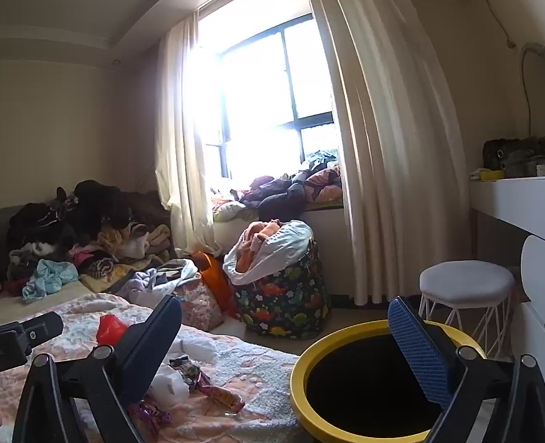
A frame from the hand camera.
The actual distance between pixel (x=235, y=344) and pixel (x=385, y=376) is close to 0.28 metres.
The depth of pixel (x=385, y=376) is 0.35 metres.
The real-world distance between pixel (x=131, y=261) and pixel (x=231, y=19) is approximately 2.43 metres.
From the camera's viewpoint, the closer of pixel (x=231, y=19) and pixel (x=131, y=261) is pixel (x=131, y=261).
